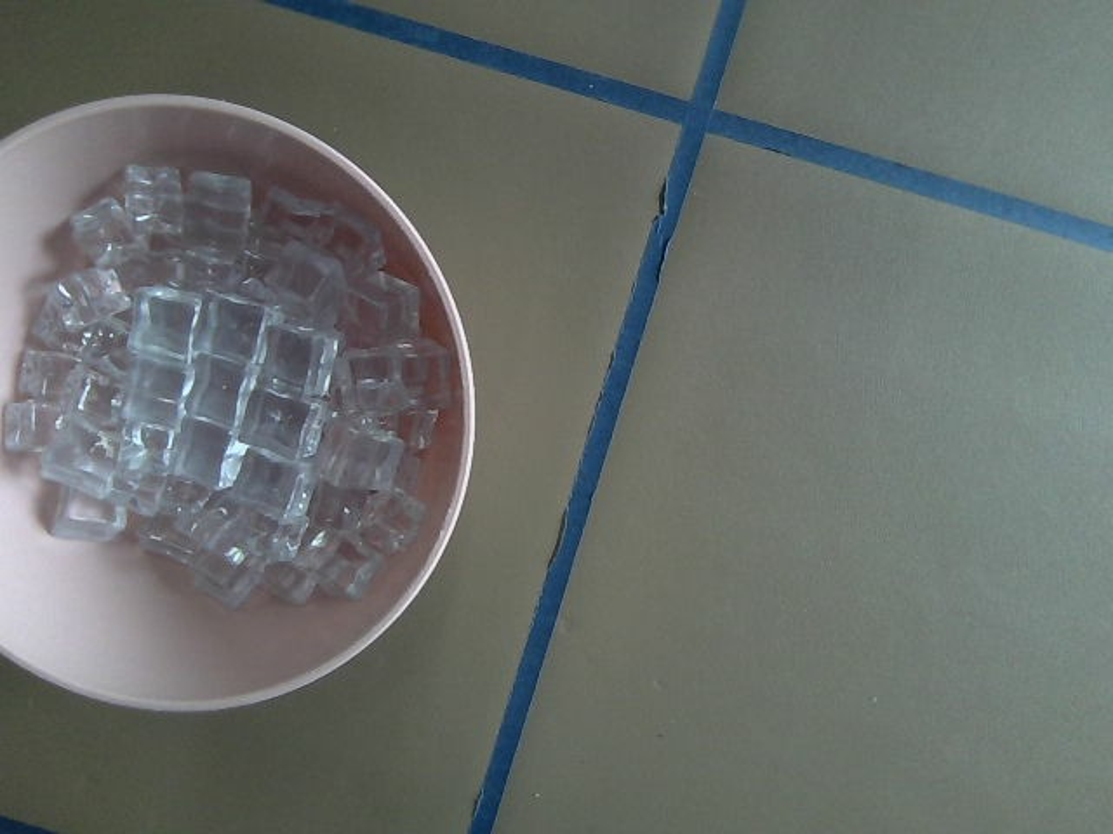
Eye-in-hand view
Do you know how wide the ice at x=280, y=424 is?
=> approx. 30 mm
